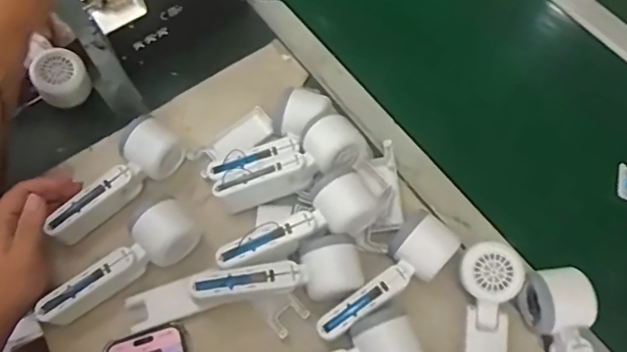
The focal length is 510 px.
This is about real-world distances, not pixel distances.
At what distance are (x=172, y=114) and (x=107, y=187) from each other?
0.133m

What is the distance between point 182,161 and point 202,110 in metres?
0.079

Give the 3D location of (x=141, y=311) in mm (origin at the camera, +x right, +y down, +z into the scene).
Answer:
(-176, 139, 523)

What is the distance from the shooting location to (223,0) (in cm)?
63.9

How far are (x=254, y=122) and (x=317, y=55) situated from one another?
5.04 inches

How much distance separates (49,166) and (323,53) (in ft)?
1.191

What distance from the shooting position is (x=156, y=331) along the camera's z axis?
50.0 cm

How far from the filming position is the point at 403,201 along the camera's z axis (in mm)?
565

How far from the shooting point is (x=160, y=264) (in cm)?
53.2

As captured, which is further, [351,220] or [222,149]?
[222,149]

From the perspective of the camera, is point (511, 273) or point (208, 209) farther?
point (208, 209)

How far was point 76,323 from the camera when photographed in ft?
1.672

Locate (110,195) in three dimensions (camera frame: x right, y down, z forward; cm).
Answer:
(-21.7, 2.1, 54.4)

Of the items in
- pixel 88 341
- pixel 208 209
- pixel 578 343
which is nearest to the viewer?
pixel 578 343

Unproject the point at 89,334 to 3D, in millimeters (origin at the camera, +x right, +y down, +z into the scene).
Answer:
(-226, 160, 514)

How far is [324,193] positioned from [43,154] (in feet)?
1.128

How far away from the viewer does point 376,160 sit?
0.577 meters

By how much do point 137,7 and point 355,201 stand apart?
341 mm

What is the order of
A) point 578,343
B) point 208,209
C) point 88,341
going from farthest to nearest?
point 208,209, point 88,341, point 578,343

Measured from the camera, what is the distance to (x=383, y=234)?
55.0 cm

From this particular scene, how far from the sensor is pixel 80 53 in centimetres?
64.5

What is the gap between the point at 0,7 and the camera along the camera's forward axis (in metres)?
0.469

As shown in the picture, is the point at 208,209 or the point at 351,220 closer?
the point at 351,220
